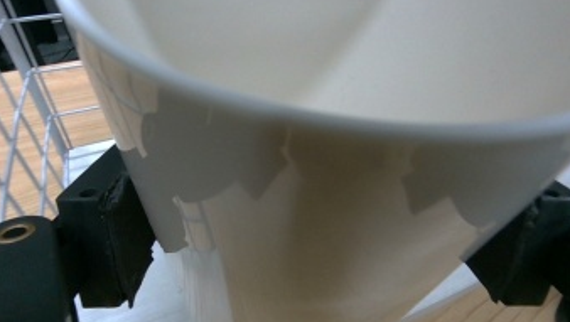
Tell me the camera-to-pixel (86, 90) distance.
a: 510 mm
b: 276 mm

b

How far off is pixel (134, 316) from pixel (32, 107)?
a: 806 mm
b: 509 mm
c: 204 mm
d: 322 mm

c

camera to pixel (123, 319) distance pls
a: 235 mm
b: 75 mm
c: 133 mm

c

